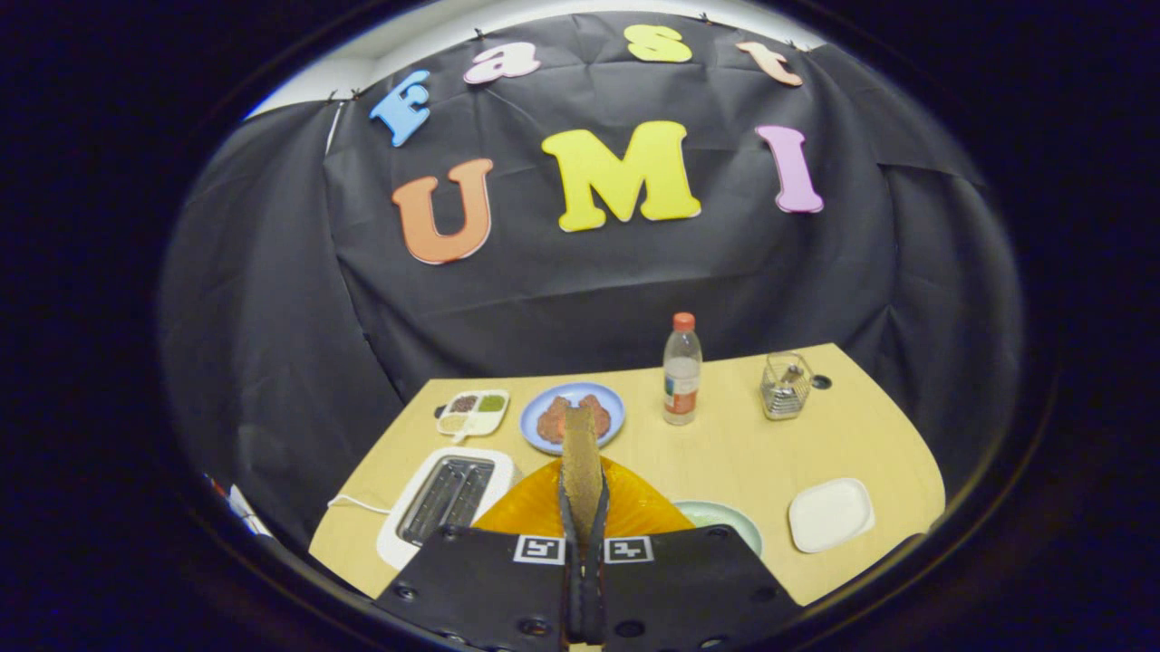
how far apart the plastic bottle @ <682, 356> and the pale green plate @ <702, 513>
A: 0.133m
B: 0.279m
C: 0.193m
B: 0.279m
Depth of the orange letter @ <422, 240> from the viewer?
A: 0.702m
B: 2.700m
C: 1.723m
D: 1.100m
A: 0.702m
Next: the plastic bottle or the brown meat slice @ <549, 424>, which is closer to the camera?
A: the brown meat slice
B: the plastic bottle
B: the plastic bottle
